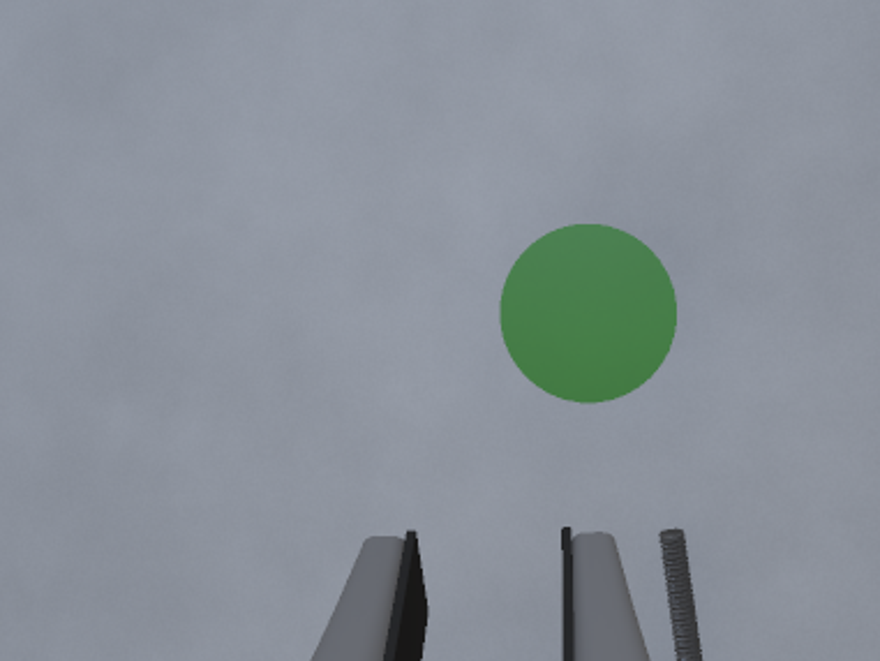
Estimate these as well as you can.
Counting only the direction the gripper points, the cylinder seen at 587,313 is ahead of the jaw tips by 0.043 meters.
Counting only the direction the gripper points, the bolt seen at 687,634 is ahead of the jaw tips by 0.040 meters.
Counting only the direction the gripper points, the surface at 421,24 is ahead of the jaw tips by 0.138 meters.
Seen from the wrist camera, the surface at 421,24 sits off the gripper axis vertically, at 0.028 meters up.
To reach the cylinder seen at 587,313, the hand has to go right.
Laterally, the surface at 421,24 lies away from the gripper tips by 0.026 meters left.
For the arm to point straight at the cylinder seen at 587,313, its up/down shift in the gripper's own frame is 0.009 meters up.
